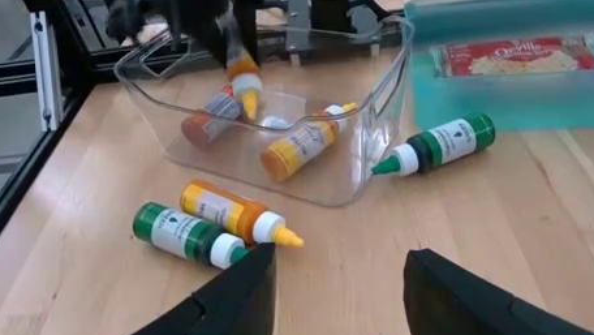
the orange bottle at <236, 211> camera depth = 34.4 cm.
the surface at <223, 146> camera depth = 38.8 cm.
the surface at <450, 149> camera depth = 37.8 cm.
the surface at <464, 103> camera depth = 40.3 cm.
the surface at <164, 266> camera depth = 35.5 cm.
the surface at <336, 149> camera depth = 34.3 cm.
